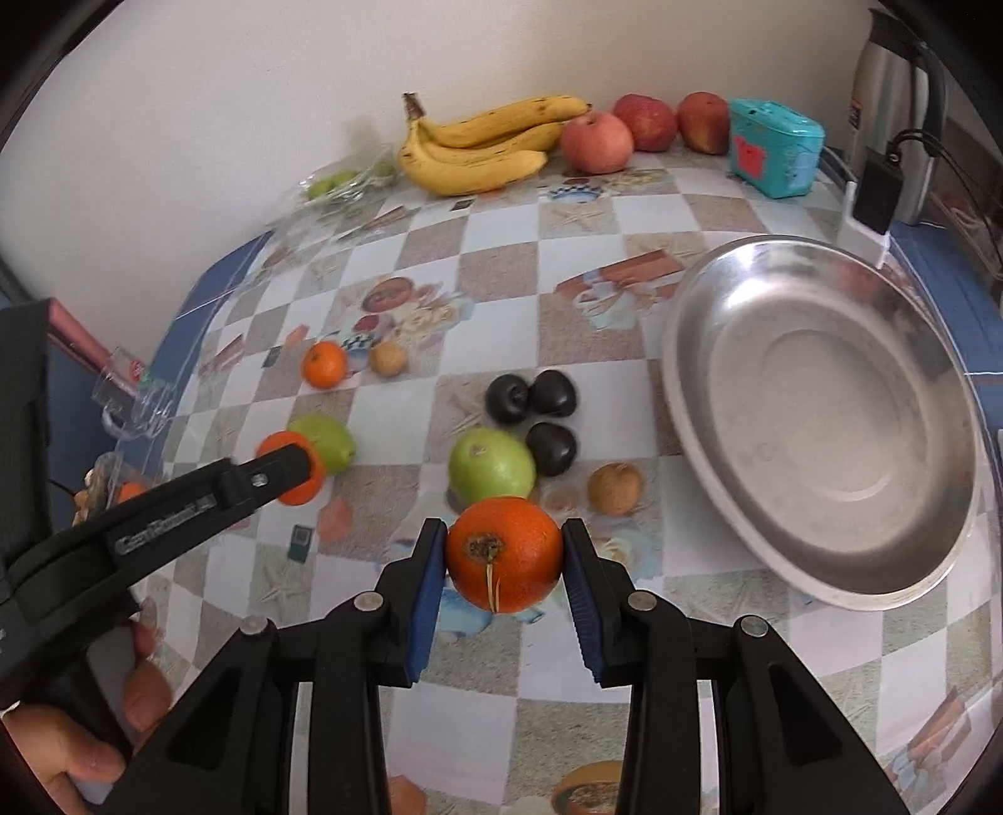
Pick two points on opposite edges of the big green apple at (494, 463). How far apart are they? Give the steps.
Actual size ≈ 3.9 cm
Edge pixels: (447, 474), (533, 455)
Apparent size = √((533 − 447)² + (474 − 455)²) = 88 px
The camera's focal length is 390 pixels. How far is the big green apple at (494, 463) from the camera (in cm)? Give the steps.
Distance from the camera = focal length × actual size ÷ apparent size = 390 × 3.9 ÷ 88 = 17.3 cm
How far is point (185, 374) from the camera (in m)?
0.392
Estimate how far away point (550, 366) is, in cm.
22.9
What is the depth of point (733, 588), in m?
0.146
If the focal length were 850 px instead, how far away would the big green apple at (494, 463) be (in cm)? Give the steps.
Distance from the camera = focal length × actual size ÷ apparent size = 850 × 3.9 ÷ 88 = 37.7 cm
